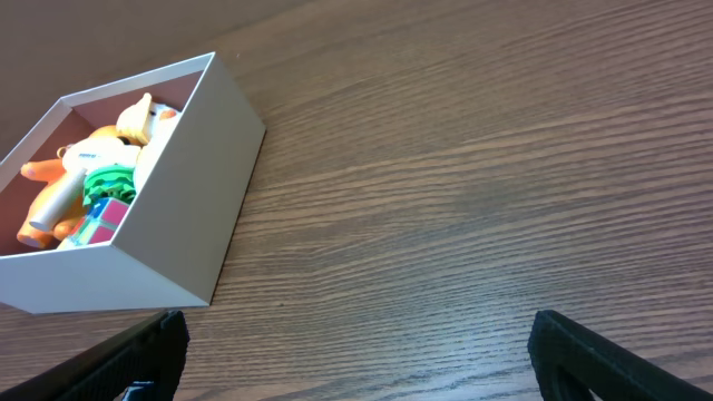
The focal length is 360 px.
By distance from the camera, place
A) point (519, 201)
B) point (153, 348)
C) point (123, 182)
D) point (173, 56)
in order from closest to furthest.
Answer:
point (153, 348)
point (519, 201)
point (123, 182)
point (173, 56)

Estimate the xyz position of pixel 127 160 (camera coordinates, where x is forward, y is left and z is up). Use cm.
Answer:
(29.4, 18.5, 3.1)

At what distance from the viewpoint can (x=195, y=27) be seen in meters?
0.594

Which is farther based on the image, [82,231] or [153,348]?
[82,231]

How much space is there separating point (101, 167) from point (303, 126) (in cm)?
17.9

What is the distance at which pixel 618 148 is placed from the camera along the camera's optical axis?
0.239 metres

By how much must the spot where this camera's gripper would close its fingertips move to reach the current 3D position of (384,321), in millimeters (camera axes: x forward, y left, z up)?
(124, -19, -39)

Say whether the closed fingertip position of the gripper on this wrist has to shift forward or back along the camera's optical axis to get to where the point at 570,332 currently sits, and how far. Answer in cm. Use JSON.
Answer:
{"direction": "back", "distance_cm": 1.7}

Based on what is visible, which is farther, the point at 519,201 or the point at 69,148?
the point at 69,148

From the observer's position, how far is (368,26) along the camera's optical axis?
448 mm

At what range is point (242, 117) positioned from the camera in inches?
13.23

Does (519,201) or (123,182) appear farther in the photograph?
(123,182)

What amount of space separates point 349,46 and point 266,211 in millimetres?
241

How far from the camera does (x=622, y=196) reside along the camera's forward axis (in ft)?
0.718

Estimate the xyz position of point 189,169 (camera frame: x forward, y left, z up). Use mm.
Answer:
(258, 117, 21)

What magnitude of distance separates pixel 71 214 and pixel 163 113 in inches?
4.47

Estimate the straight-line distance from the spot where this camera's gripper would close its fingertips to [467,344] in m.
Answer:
0.128

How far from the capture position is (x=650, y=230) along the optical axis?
20.3cm

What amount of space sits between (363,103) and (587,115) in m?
0.189

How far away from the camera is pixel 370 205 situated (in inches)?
10.86

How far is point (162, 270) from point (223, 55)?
405mm

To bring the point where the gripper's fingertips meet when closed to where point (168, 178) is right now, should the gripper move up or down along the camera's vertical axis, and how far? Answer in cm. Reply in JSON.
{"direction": "up", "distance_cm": 4.8}

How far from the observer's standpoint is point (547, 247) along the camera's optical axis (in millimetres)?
215

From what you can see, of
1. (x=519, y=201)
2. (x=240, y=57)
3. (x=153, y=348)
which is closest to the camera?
(x=153, y=348)

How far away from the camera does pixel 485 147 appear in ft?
0.900

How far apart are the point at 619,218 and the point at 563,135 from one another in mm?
75

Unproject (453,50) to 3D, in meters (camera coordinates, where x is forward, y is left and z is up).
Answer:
(0.362, -0.101, 0.149)
